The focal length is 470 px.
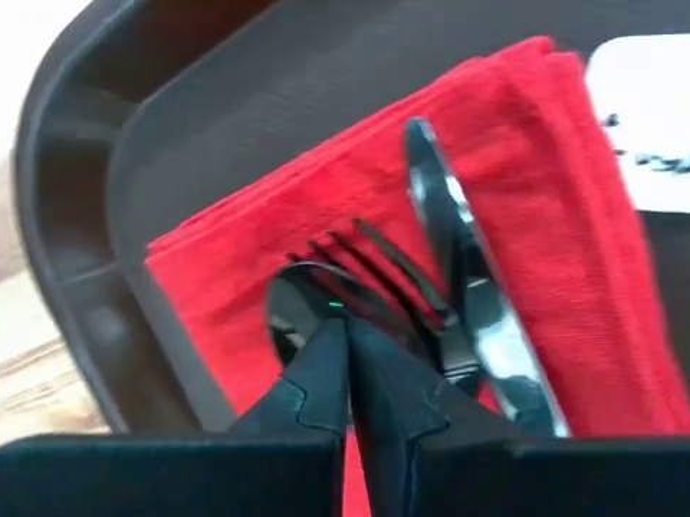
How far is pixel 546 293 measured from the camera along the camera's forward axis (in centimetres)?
11.1

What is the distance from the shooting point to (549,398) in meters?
0.117

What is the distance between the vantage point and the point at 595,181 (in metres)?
0.101

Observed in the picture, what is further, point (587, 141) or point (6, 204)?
point (6, 204)

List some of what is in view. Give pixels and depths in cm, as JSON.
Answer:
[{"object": "red napkin", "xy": [538, 244], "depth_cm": 10.9}, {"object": "fork", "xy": [459, 349], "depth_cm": 12.2}, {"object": "knife", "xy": [466, 293], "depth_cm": 11.8}]

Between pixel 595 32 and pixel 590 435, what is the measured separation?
94 millimetres

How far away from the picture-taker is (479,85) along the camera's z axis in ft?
0.337

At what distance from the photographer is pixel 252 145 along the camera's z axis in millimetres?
140

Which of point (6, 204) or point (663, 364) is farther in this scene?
point (6, 204)

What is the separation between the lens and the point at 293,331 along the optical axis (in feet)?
0.416

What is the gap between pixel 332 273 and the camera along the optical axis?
124mm

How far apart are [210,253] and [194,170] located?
0.112 feet

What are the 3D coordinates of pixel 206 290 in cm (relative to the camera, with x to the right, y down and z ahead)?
(-4.1, 0.9, 13.3)

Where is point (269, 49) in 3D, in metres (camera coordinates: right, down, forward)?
(-0.022, -0.059, 0.131)

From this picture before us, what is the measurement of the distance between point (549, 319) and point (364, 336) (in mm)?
47

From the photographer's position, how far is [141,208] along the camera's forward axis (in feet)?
0.518

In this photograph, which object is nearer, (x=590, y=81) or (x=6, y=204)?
(x=590, y=81)

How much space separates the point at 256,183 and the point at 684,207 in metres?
0.106
